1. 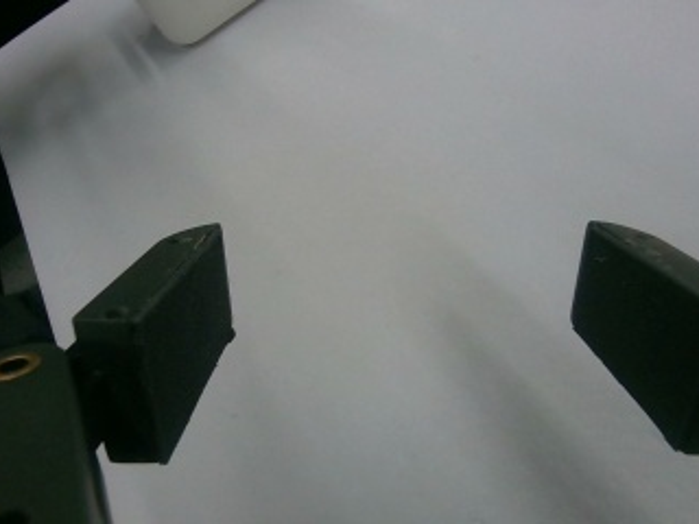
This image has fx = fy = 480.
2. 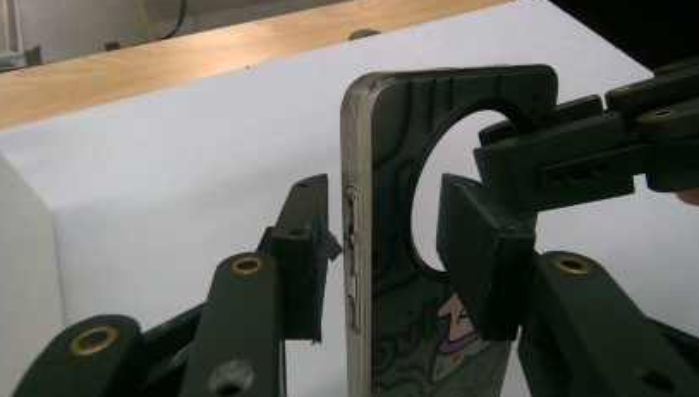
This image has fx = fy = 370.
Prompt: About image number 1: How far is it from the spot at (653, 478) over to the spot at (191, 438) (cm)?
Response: 15.1 centimetres.

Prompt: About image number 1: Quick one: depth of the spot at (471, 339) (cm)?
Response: 16.1 centimetres.

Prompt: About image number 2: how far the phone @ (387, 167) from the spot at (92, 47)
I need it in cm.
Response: 170.9 centimetres.

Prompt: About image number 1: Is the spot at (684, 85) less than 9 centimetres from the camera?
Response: Nope.

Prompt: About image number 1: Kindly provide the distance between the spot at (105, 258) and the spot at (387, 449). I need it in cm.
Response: 17.9 centimetres.

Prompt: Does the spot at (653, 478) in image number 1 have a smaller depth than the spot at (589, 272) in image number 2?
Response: Nope.

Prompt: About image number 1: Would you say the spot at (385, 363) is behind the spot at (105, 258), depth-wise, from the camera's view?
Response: Nope.

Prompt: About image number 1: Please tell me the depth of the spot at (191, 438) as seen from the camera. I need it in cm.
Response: 17.8 centimetres.

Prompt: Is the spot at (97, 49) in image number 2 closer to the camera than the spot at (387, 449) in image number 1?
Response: Nope.

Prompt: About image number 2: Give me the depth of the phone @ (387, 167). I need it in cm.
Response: 8.1 centimetres.

